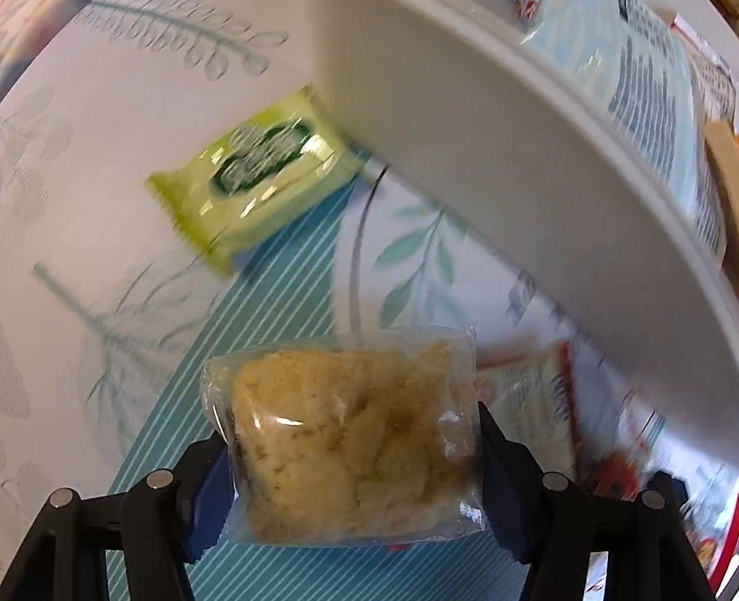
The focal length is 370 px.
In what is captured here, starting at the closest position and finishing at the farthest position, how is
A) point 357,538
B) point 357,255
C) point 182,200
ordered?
1. point 357,538
2. point 182,200
3. point 357,255

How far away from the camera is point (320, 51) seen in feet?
0.297

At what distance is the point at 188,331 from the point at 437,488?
96mm

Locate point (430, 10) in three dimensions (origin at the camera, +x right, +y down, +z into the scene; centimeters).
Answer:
(1.3, -5.7, 5.4)

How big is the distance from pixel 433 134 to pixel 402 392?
2.93 inches

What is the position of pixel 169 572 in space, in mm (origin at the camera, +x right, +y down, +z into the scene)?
(-32, 44, 41)

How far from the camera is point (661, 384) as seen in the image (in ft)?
0.438

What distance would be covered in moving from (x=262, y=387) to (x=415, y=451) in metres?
0.042

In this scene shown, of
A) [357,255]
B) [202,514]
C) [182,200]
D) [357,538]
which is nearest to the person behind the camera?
[202,514]

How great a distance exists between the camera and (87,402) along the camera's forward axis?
10.8cm

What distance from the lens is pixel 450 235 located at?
135 millimetres

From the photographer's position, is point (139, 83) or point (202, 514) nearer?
point (202, 514)

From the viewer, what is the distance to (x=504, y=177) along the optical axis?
0.098m

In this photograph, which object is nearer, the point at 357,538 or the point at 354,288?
the point at 357,538

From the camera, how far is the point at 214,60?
0.123 m

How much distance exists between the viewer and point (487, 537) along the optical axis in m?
0.132

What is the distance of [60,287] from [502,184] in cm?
16.8

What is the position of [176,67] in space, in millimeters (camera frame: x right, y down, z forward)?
(-83, -104, 120)

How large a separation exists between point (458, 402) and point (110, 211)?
0.140 m

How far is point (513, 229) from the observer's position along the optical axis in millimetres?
123

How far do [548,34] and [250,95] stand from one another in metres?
0.172

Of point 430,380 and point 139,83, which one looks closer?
point 430,380

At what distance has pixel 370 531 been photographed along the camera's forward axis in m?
0.083
